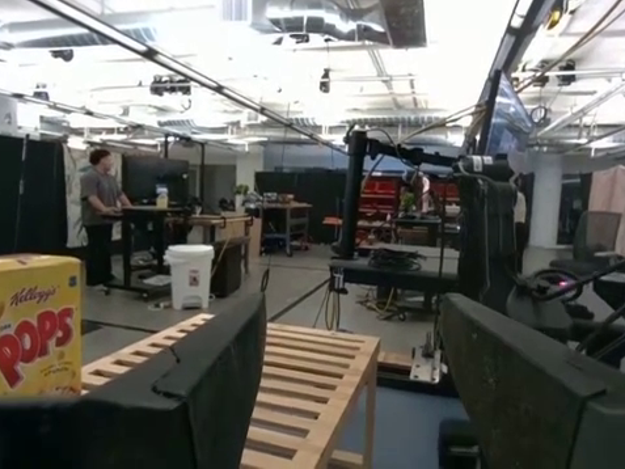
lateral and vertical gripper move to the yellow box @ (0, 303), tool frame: left: 18.6 cm, down: 5.9 cm
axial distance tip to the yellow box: 10.9 cm
